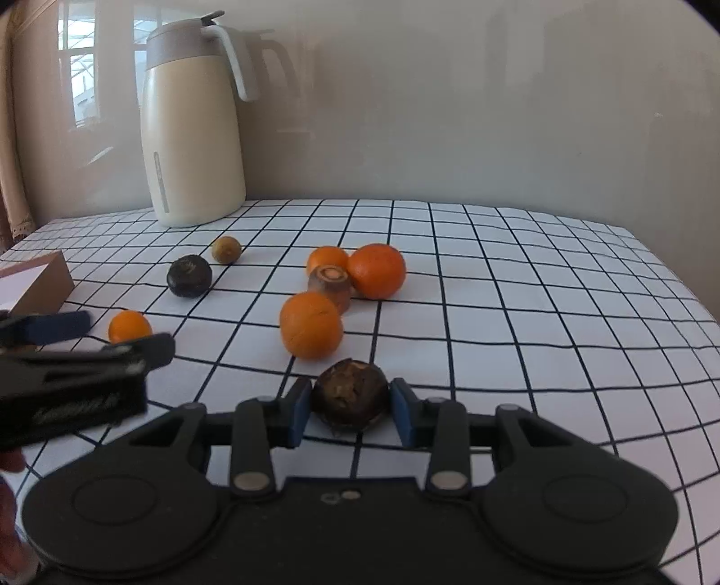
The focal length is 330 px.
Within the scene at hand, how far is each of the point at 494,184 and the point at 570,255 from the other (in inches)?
6.30

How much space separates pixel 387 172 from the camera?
1.416ft

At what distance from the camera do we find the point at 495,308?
0.783ft

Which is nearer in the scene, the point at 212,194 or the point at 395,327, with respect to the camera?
the point at 395,327

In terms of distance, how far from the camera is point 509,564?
35 millimetres

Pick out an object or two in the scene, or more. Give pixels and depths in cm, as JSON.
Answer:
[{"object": "checked bench", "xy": [517, 288], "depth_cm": 26.1}, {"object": "rough brown fruit", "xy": [350, 396], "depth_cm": 12.9}]

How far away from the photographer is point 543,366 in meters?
0.188

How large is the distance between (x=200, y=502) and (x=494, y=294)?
10.00 inches

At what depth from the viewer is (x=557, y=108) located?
334mm

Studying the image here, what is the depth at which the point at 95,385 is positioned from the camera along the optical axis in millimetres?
93

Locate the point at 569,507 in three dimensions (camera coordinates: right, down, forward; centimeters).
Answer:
(3.9, 3.6, 4.3)

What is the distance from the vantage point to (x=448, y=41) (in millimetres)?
314

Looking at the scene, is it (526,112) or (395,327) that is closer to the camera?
(395,327)

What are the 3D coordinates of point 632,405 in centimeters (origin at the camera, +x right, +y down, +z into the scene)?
(17.7, 6.3, 15.0)

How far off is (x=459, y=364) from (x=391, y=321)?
0.058 m

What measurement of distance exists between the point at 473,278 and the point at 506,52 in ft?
1.049

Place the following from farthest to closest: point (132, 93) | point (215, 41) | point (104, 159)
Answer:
point (104, 159), point (132, 93), point (215, 41)

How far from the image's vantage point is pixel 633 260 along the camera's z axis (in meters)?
0.308
